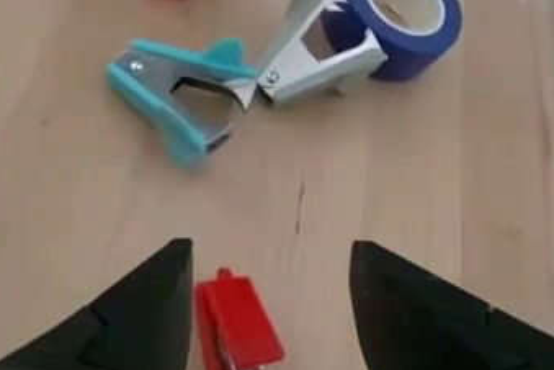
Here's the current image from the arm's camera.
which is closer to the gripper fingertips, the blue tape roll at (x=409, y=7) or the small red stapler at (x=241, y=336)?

The small red stapler

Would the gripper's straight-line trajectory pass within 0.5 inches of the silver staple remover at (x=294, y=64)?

No

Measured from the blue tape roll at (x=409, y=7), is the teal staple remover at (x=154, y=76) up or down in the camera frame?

Down

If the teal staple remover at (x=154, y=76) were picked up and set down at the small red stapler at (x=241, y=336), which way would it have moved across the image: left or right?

Right

